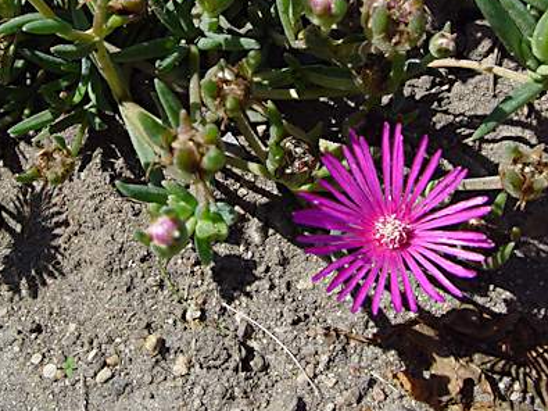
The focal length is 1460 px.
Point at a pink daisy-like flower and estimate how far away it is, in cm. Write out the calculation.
Location: (391, 225)
Edge pixels: (300, 193), (479, 263)
Size in pixels = sqrt((479 - 300)^2 + (263 - 193)^2) = 192 px
True size: about 4.5 cm
Distance = focal length * true size / size in pixels = 1460 * 4.5 / 192 = 34.2 cm
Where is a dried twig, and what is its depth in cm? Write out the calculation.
Location: (275, 340)
Edge pixels: (222, 302), (319, 390)
Size in pixels = sqrt((319 - 222)^2 + (390 - 302)^2) = 131 px
True size: about 3.4 cm
Distance = focal length * true size / size in pixels = 1460 * 3.4 / 131 = 37.9 cm
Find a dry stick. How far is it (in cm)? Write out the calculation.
Location: (480, 68)
Edge pixels: (430, 61), (529, 78)
Size in pixels = sqrt((529 - 430)^2 + (78 - 61)^2) = 100 px
True size: about 2.5 cm
Distance = focal length * true size / size in pixels = 1460 * 2.5 / 100 = 36.5 cm
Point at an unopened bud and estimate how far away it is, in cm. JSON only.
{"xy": [529, 172], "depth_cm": 33.8}
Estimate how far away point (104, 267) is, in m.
0.39
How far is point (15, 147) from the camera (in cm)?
41.0
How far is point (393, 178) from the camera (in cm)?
34.8
